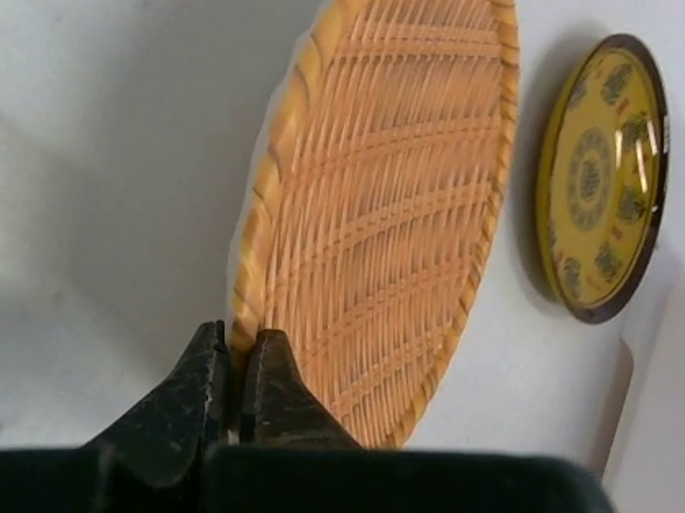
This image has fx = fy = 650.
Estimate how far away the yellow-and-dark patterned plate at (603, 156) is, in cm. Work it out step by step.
Actual size ≈ 15.0 cm
Edge pixels: (590, 322), (612, 36)
Size in the image = √((612 − 590)² + (322 − 36)²) = 287 px
Depth = focal length × actual size ÷ size in the image = 650 × 15.0 ÷ 287 = 34.0 cm
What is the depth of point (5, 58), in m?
0.150
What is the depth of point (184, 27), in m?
0.179
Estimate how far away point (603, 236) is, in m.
0.372
